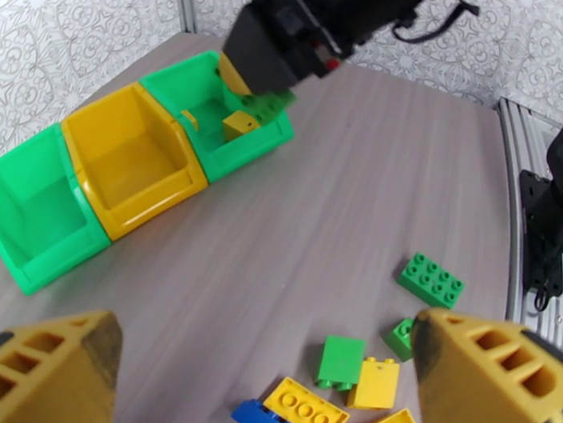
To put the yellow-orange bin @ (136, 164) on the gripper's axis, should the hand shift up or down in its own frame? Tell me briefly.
It's down in the gripper's frame.
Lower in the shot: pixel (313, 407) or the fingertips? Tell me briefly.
Pixel (313, 407) is lower in the shot.
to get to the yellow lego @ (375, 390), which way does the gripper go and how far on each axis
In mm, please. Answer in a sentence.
The three-part move needed to put the fingertips on the yellow lego @ (375, 390) is 87 mm to the right, 154 mm down and 43 mm forward.
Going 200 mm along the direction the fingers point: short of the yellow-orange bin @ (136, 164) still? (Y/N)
Y
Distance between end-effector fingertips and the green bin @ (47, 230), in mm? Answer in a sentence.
Right now, the green bin @ (47, 230) is 369 mm from the gripper tips.
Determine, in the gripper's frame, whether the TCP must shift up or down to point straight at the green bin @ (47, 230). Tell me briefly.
Move the gripper down.
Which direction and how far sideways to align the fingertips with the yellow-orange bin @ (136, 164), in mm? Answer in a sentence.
The lateral offset of the yellow-orange bin @ (136, 164) from the gripper fingertips is 160 mm to the left.
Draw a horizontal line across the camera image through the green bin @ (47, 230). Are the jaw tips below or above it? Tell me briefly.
In the camera image, the jaw tips are below the green bin @ (47, 230).
